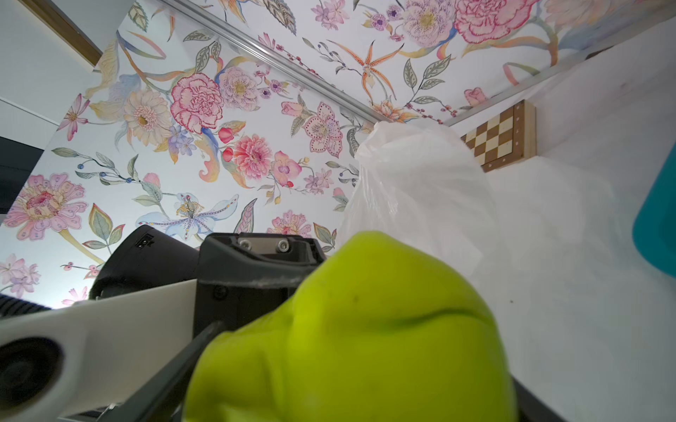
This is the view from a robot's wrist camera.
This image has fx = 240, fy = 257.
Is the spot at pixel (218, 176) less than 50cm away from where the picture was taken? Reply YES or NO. NO.
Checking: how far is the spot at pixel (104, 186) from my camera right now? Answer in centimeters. ~62.9cm.
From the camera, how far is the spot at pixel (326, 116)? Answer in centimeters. ~80.9cm.
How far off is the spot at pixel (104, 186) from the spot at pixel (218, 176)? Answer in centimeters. ~28.2cm.
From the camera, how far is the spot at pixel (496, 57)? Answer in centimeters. ~49.2cm.
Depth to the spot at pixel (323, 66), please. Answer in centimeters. ~72.7cm.
